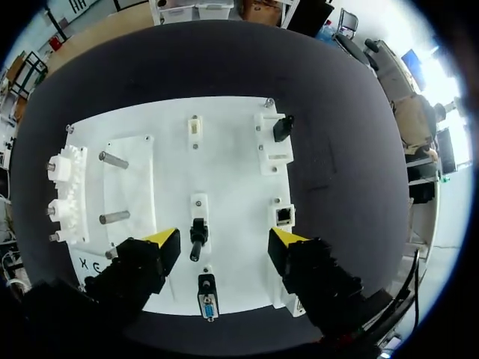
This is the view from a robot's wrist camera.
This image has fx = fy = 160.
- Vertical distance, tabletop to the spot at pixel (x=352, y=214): 0.0 cm
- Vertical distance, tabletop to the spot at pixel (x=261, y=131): 2.7 cm
